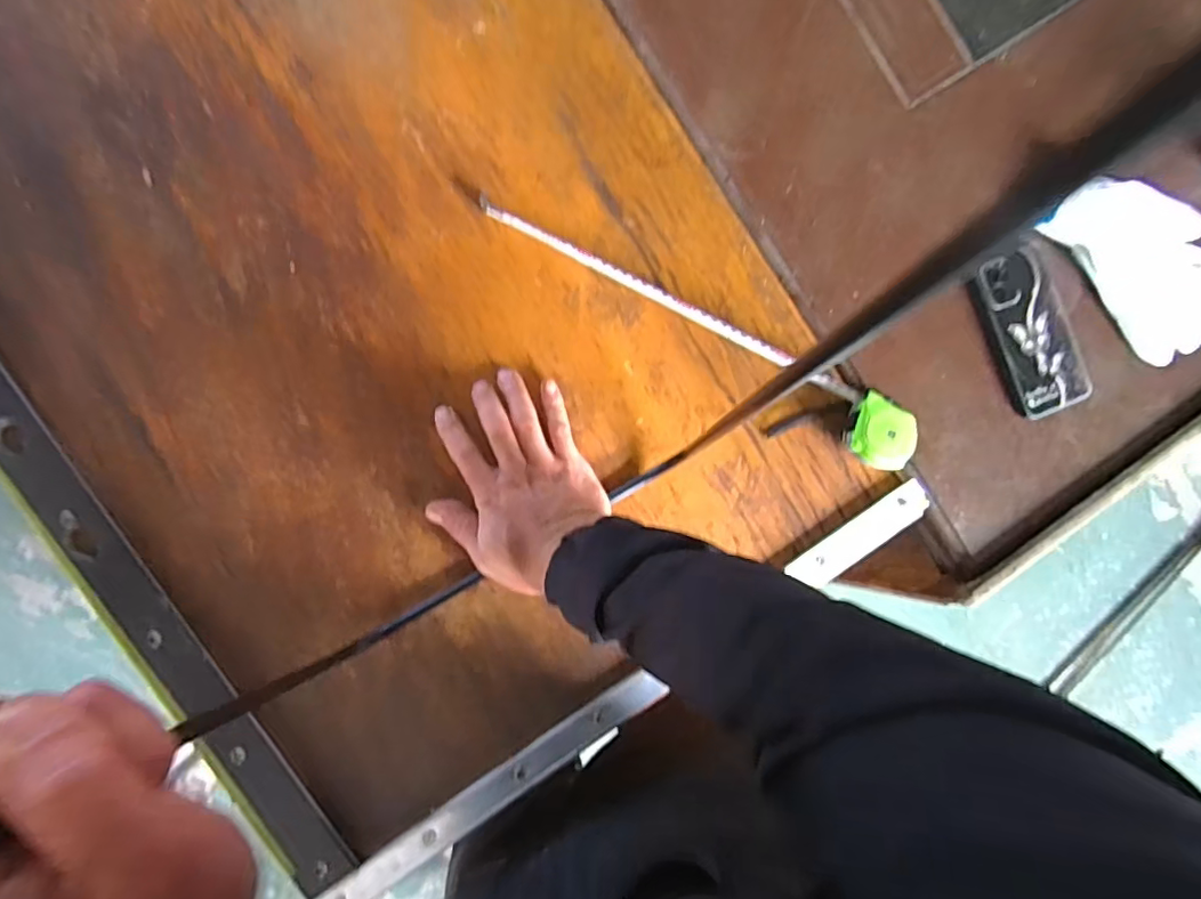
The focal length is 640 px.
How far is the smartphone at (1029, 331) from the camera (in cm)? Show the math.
Edges: (996, 257), (1058, 412)
True size across the view ≈ 15.8 cm
Apparent size = sqrt((1058 - 996)^2 + (412 - 257)^2) = 167 px
Depth = focal length * true size / apparent size = 640 * 15.8 / 167 = 60.6 cm
